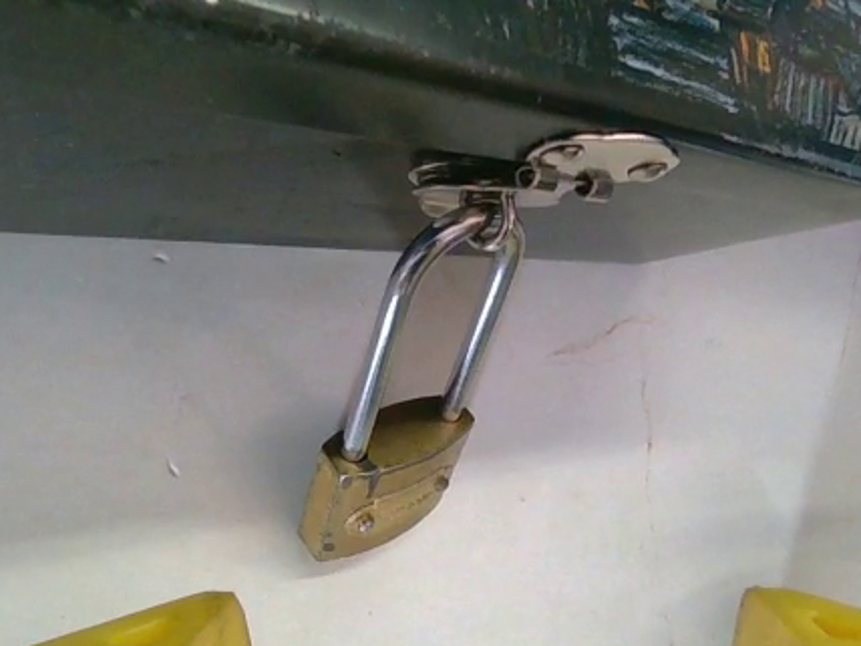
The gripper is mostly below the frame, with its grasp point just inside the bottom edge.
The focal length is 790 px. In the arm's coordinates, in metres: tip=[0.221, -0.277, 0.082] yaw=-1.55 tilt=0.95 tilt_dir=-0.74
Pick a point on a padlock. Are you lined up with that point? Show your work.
Padlock: pixel (385, 469)
Where the gripper would land if lowered straight down: (240, 575)
Error right in the picture: about 0.011 m
Error up in the picture: about 0.019 m
Picture right, in the arm's axes = (cos(yaw), sin(yaw)) = (cos(-1.55), sin(-1.55)) = (0.021, -1.000)
Picture up, in the arm's axes = (-sin(yaw), cos(yaw)) = (1.000, 0.021)
Move = error right * picture right + error up * picture up = 0.011 * (0.021, -1.000) + 0.019 * (1.000, 0.021) = (0.019, -0.011) m
New position = tip + move = (0.221, -0.277) + (0.019, -0.011) = (0.240, -0.288) m
Length of the move = sqrt(0.019^2 + (-0.011)^2) = 0.022 m
Lined up (within 0.02 m)? 0.022 >= 0.02, so no
